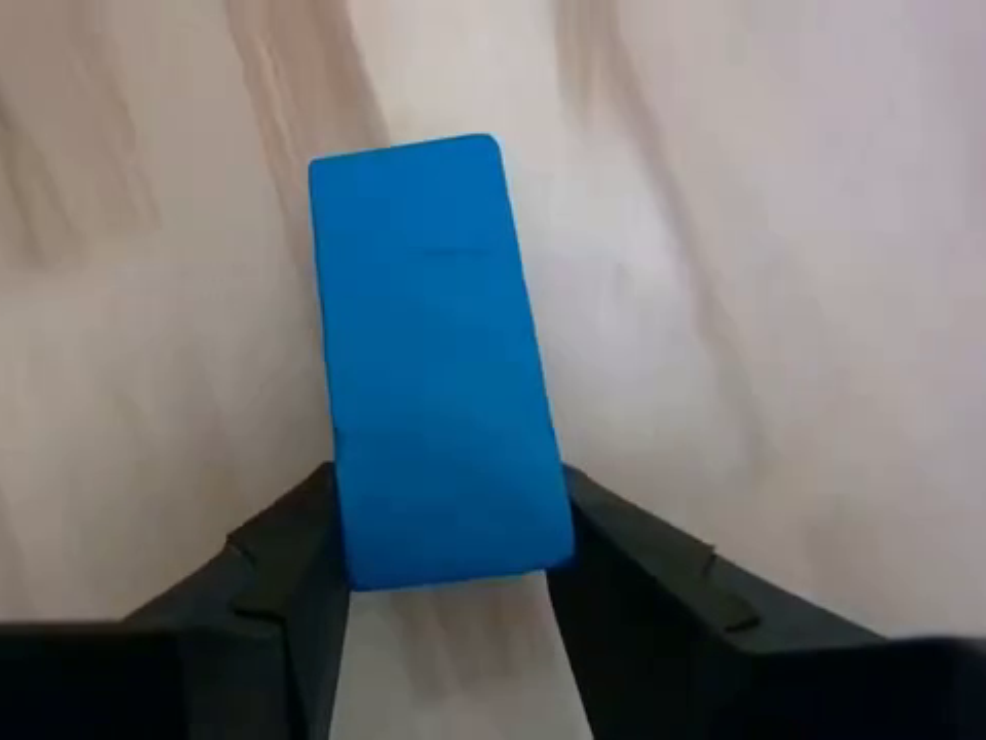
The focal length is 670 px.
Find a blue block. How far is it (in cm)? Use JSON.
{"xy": [457, 514], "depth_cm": 8.2}
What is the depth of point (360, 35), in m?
0.124
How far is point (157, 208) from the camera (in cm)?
12.7
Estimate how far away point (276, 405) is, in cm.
12.3
